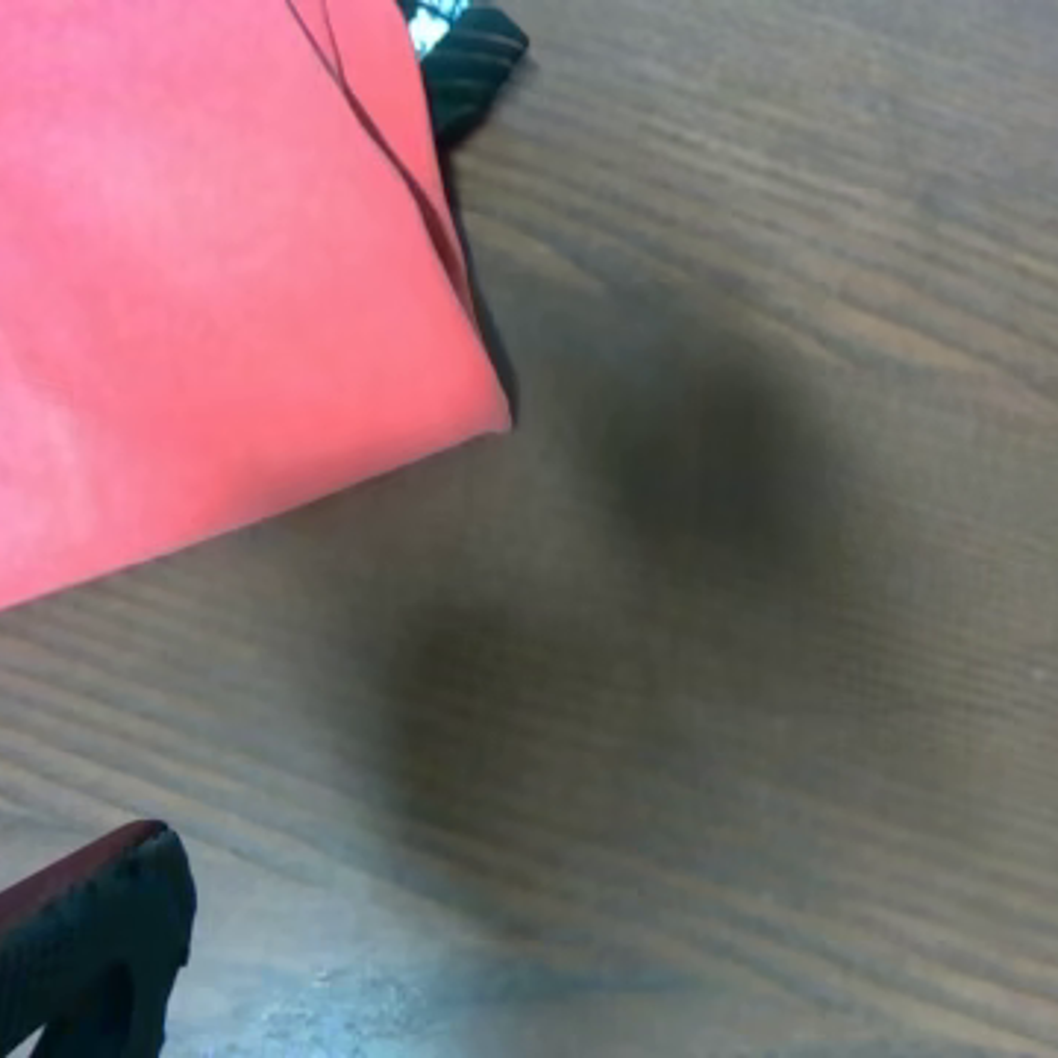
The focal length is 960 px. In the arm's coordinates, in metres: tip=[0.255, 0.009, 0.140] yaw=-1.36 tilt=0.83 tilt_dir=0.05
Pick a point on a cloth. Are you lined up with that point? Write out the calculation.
Cloth: at (86, 324)
Where the gripper would land if lowered straight down: (537, 879)
Offset right in the picture ≈ -0.110 m
Offset up in the picture ≈ 0.117 m
Picture right, in the arm's axes = (cos(yaw), sin(yaw)) = (cos(-1.36), sin(-1.36)) = (0.209, -0.978)
Picture up, in the arm's axes = (-sin(yaw), cos(yaw)) = (0.978, 0.209)
Move = offset right × picture right + offset up × picture up = -0.110 × (0.209, -0.978) + 0.117 × (0.978, 0.209) = (0.091, 0.132) m
Target = tip + move = (0.255, 0.009) + (0.091, 0.132) = (0.346, 0.141) m
Length of the move = √(0.091² + 0.132²) = 0.160 m
Lined up (within 0.02 m)? 0.160 ≥ 0.02, so no
